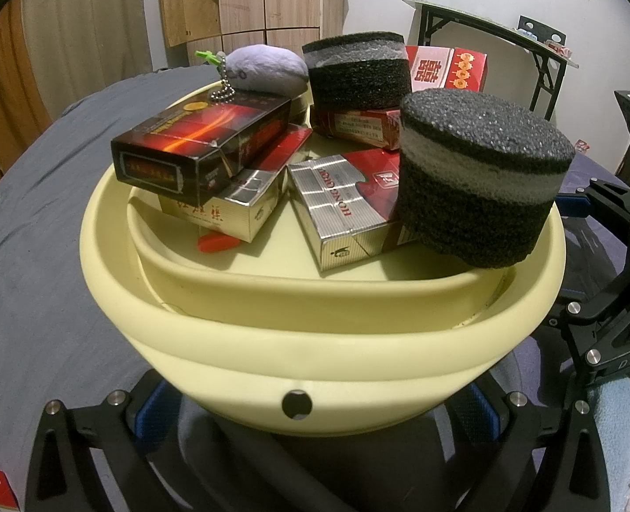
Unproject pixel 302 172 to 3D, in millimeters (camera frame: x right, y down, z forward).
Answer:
(-6, -40, 126)

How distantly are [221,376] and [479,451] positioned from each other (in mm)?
82

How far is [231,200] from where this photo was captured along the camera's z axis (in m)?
0.101

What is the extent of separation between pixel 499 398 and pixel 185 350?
0.095m

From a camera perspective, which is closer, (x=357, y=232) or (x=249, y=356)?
(x=249, y=356)

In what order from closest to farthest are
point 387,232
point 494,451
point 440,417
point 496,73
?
point 494,451 → point 440,417 → point 387,232 → point 496,73

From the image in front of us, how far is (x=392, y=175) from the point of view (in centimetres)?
12.7

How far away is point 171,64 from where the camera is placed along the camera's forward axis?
1.474 meters

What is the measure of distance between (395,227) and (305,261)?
4.1cm

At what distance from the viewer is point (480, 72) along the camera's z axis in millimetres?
193

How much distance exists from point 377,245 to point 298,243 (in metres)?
0.035

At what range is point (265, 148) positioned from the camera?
4.95 inches

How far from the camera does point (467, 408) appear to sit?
72mm

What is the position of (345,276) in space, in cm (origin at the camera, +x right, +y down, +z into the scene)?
(1.3, 0.9, 11.1)

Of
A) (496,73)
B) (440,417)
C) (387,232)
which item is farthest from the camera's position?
(496,73)

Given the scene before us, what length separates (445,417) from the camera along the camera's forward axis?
7.8 cm

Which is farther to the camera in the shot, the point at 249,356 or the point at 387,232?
the point at 387,232

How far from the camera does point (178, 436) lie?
0.069 metres

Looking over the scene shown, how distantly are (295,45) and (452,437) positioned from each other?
184.2 cm

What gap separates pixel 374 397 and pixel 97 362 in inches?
4.79

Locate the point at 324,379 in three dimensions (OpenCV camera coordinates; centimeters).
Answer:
(0.2, 2.6, 5.3)

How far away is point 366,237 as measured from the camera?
10.7 cm
